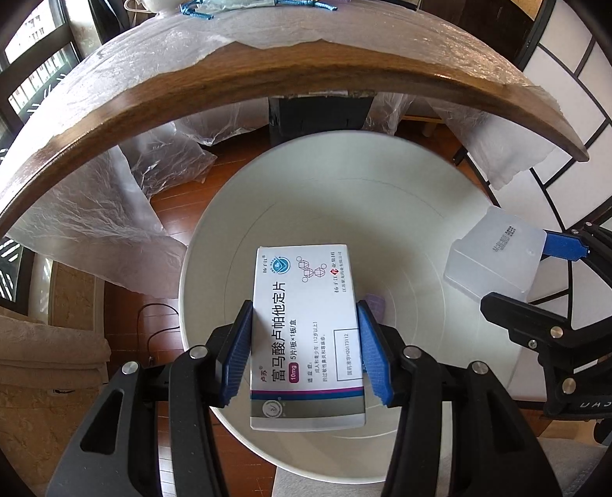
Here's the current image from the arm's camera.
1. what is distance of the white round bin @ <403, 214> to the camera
21.5 cm
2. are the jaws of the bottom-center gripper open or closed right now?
They're partly open, closed around an object rather than fully shut.
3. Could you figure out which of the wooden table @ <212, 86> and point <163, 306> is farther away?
point <163, 306>
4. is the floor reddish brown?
Yes, the visible floor is reddish brown.
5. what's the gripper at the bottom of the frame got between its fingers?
It has a white medicine box with Chinese text on it.
